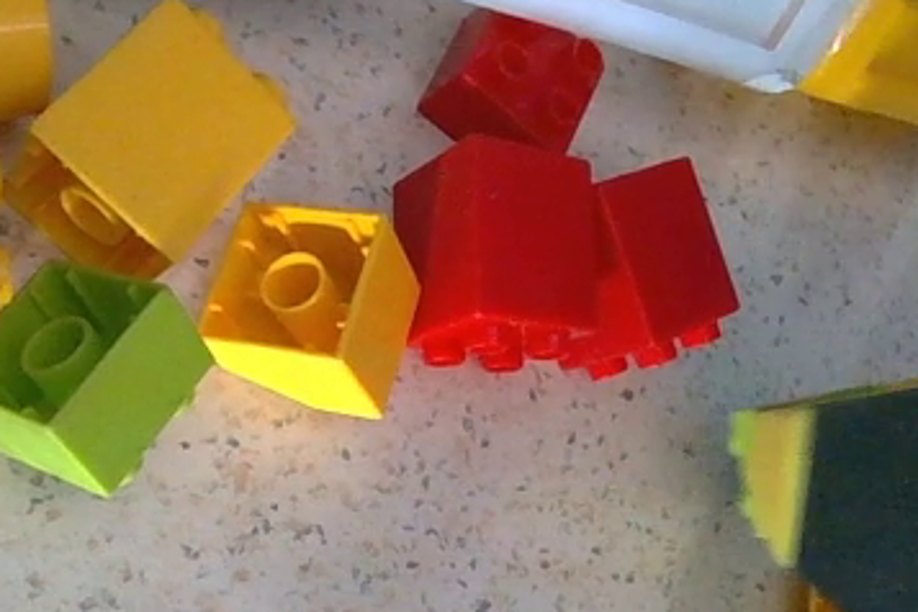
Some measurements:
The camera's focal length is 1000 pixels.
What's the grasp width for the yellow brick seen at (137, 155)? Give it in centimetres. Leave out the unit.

3.1

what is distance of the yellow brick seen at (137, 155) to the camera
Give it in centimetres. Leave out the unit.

16.7

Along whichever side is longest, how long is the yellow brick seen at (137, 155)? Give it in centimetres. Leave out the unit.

4.7

